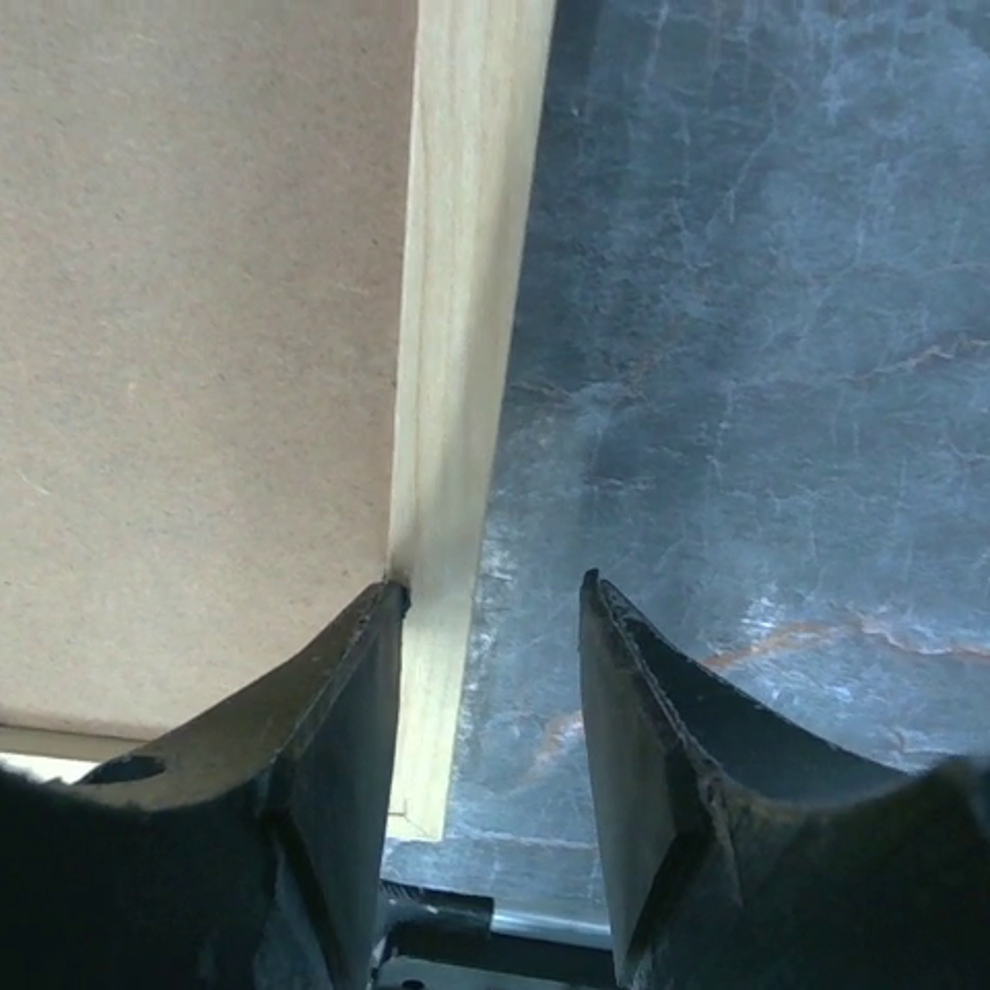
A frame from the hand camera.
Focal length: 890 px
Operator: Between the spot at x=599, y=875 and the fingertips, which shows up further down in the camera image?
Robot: the spot at x=599, y=875
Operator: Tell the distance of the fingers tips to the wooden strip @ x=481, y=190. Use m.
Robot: 0.066 m
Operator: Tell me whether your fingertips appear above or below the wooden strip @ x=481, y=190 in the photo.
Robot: below
